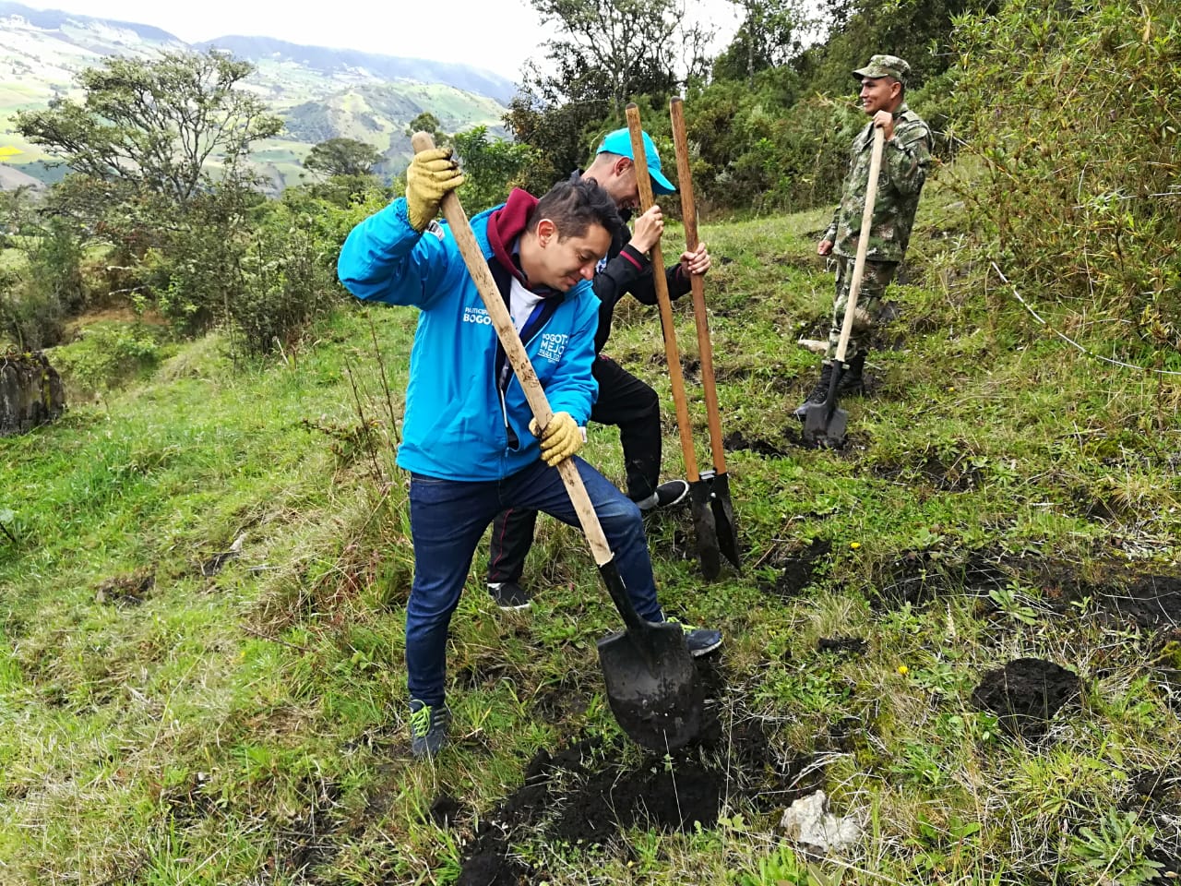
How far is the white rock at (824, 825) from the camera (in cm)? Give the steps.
Edge pixels: (794, 800), (850, 846)
Actual size ~ 19.8 cm
Apparent size = sqrt((850 - 794)**2 + (846 - 800)**2) = 72 px
Focal length ~ 640 px
Distance = focal length * actual size / apparent size = 640 * 19.8 / 72 = 176.0 cm
